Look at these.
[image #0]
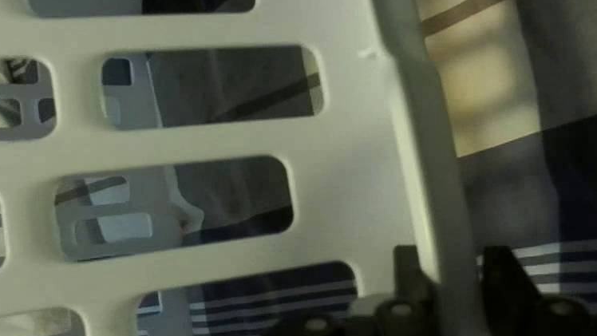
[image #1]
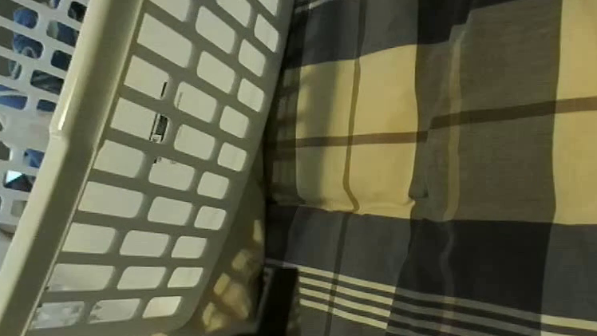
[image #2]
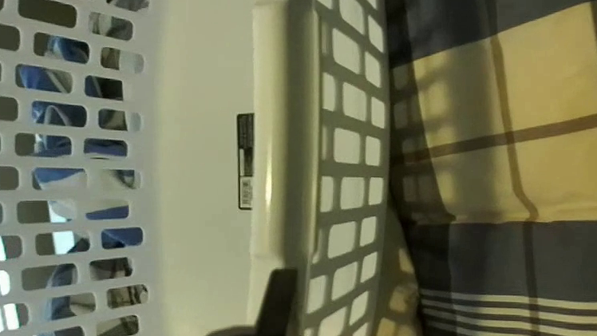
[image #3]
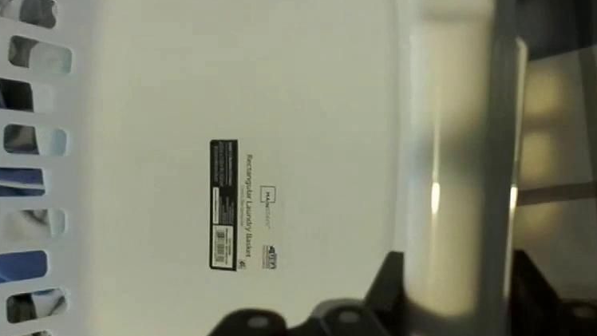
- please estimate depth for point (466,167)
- 5.0 in
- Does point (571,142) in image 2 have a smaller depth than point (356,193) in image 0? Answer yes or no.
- no
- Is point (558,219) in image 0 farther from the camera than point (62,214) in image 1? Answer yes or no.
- no
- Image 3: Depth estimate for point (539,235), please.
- 13.7 in
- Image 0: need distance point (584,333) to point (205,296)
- 16.8 in
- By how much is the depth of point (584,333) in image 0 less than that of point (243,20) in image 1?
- 17.7 in
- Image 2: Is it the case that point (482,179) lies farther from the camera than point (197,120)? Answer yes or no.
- no
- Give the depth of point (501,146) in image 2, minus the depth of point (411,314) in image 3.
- 12.7 in
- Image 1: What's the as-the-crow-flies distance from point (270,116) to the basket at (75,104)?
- 12.0 in
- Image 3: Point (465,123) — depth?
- 4.9 in
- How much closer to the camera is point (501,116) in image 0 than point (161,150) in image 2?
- 14.8 in
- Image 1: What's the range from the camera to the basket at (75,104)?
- 14.5 in
